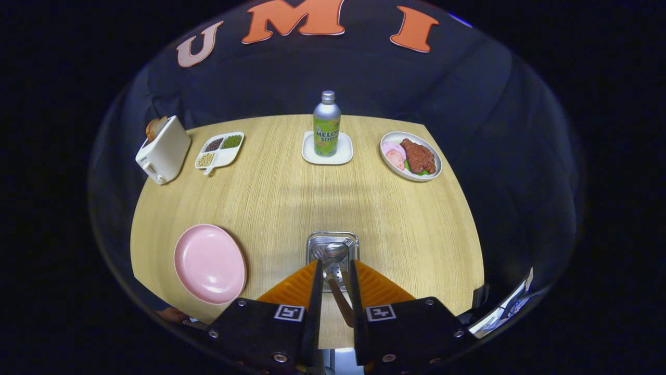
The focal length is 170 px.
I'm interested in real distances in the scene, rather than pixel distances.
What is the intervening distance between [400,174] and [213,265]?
50.0cm

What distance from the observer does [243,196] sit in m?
0.37

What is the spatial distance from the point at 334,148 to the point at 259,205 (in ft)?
0.79

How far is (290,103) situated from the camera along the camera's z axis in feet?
1.89

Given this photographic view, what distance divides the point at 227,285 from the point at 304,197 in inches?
11.12

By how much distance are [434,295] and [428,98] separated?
75.5 centimetres

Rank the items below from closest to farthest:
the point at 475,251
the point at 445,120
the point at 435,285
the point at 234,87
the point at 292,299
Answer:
the point at 292,299 → the point at 435,285 → the point at 475,251 → the point at 234,87 → the point at 445,120

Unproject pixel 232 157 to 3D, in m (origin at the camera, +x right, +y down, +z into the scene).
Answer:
(-0.296, -0.120, 0.412)

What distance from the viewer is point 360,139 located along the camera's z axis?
489mm

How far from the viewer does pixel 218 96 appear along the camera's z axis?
0.49 metres

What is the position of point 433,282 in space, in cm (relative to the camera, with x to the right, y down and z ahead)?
(20.3, 21.2, 27.0)

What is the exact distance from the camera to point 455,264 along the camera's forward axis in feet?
0.95

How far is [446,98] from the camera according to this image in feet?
1.59

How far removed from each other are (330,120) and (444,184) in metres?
0.36

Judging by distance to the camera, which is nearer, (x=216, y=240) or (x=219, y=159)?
(x=216, y=240)

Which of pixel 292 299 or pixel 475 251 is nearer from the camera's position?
pixel 292 299

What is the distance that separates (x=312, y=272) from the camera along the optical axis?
0.12 meters

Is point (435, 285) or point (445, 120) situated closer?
point (435, 285)

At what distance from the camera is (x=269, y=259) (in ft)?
0.95

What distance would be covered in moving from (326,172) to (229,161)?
281 mm

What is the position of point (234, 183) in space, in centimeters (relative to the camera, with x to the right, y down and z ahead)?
(-26.2, -3.2, 38.3)

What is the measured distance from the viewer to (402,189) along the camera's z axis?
395 millimetres

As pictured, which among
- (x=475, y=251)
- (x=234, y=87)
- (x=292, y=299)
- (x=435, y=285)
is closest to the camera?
(x=292, y=299)
